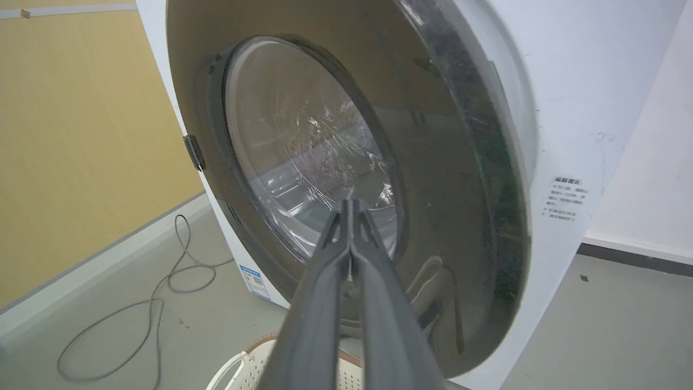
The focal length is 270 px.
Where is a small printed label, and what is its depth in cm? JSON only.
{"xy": [569, 194], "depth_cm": 24.8}
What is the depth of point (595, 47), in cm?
18.9
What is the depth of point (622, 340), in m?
0.563
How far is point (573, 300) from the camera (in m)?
0.663
